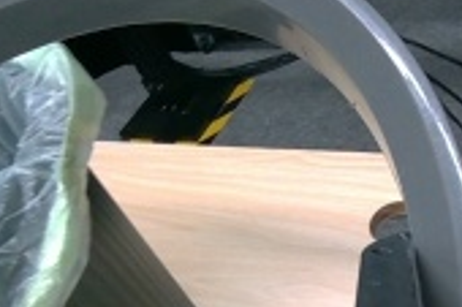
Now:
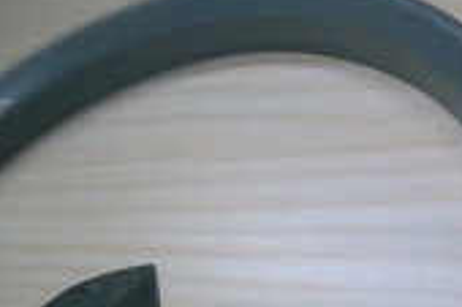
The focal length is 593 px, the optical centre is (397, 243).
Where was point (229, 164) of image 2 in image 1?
out of view
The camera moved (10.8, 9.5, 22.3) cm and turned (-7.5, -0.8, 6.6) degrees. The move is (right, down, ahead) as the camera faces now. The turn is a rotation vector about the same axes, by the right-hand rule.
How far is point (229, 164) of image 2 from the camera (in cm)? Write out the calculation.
Same point in image 1: out of view, so can't triangulate
Depth by eye ≈ 18.5 cm
